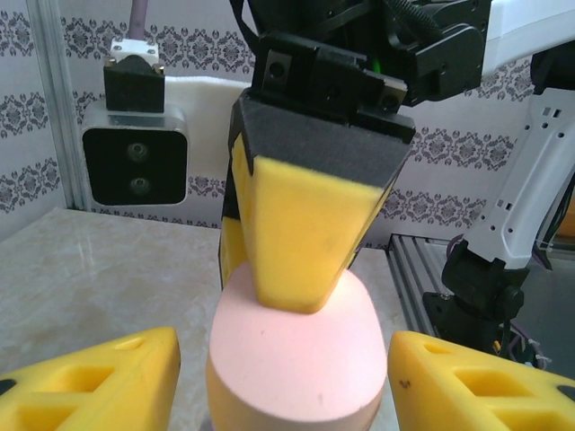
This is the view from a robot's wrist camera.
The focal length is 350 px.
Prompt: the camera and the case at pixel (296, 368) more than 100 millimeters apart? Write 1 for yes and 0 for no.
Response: 0

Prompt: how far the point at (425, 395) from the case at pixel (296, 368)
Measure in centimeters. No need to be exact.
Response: 3 centimeters

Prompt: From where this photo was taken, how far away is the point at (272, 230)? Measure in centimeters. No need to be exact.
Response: 8 centimeters

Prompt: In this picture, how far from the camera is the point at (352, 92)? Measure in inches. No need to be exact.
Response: 5 inches

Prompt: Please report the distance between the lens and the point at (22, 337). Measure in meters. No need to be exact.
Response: 0.44 meters

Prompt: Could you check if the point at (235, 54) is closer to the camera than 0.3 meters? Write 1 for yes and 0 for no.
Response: 0

